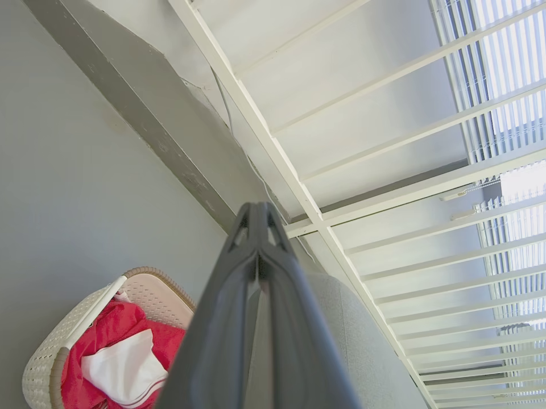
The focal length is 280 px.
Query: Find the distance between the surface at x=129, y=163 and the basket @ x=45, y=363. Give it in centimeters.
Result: 44.5 centimeters
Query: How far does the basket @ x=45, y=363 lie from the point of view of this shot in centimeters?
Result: 29.3 centimeters
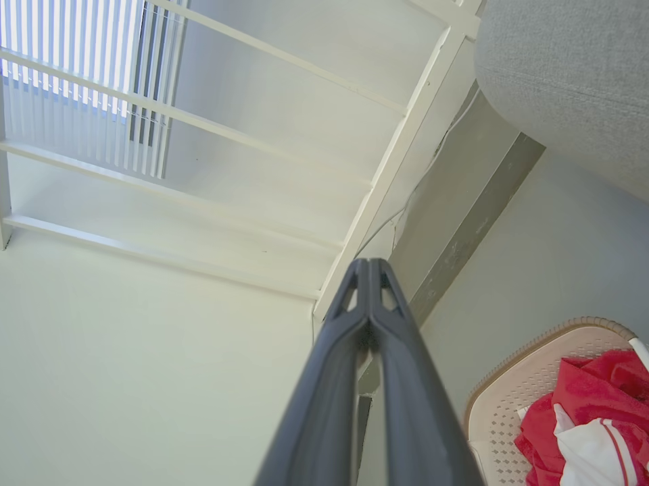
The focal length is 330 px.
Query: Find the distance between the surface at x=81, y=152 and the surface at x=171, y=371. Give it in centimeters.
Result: 62.5 centimeters
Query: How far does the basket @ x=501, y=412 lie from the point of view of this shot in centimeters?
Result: 45.0 centimeters
